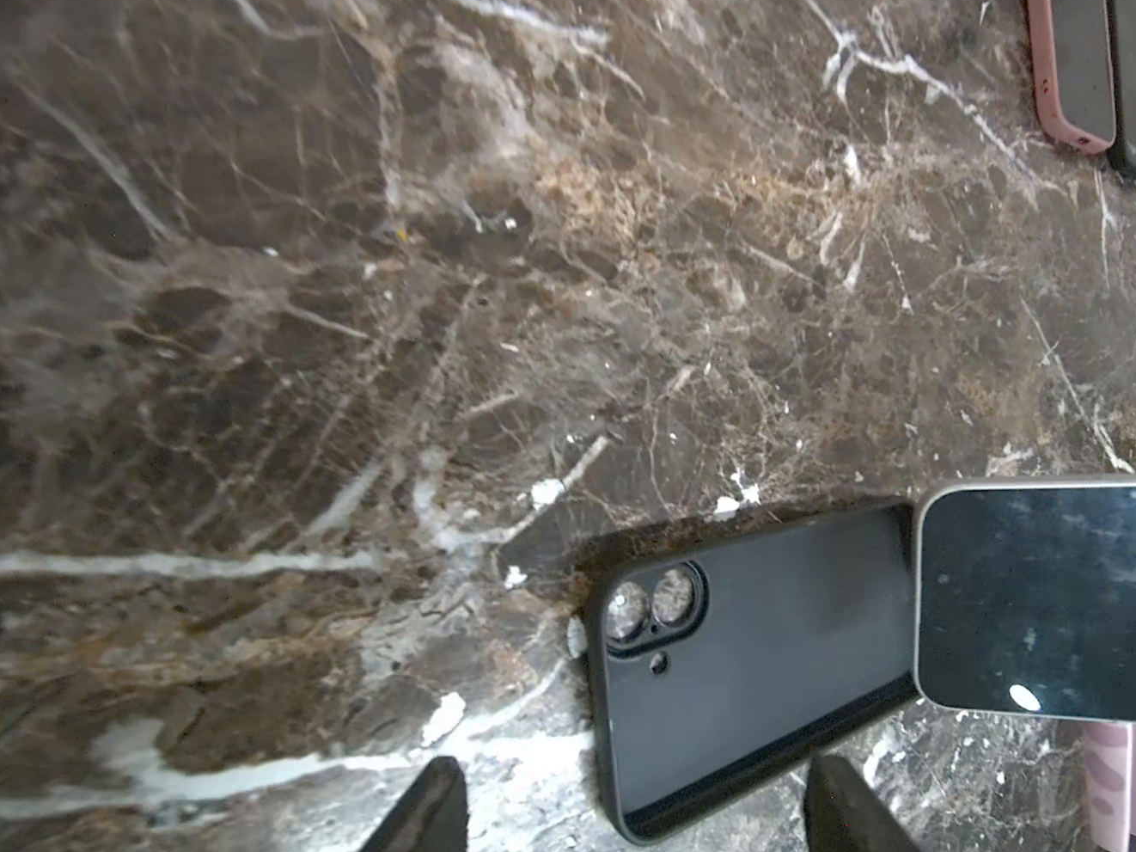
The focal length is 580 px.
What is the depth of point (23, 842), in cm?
10.5
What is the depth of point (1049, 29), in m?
0.311
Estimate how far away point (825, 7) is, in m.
0.233
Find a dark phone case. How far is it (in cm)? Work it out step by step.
Location: (790, 664)
Edge pixels: (728, 540), (786, 767)
Size in the image = sqrt((786 - 728)^2 + (767 - 540)^2) = 234 px
Real size: about 7.5 cm
Distance = focal length * real size / size in the image = 580 * 7.5 / 234 = 18.6 cm
